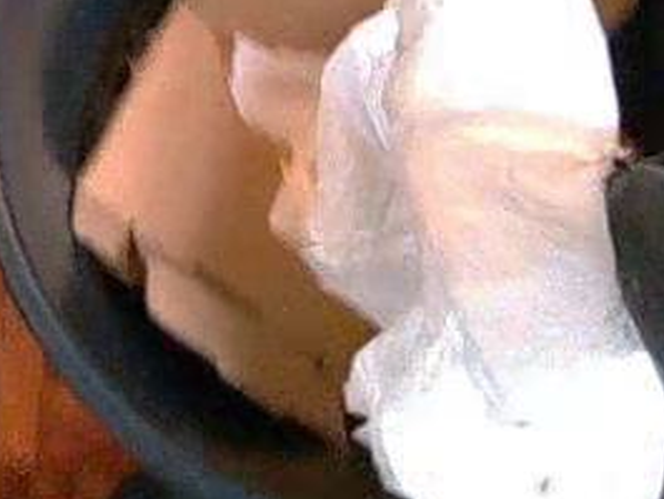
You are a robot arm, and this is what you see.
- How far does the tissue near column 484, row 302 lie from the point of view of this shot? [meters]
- The distance from the camera to the tissue near column 484, row 302 is 0.112 m.
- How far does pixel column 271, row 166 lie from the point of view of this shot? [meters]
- The distance from the camera to pixel column 271, row 166 is 0.394 m.
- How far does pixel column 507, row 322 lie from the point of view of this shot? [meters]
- The distance from the camera to pixel column 507, row 322 is 0.111 m.
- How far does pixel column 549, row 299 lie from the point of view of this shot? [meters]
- The distance from the camera to pixel column 549, row 299 is 0.107 m.
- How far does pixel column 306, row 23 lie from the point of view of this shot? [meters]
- The distance from the camera to pixel column 306, row 23 is 0.389 m.
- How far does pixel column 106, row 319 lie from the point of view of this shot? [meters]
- The distance from the camera to pixel column 106, row 319 is 0.336 m.
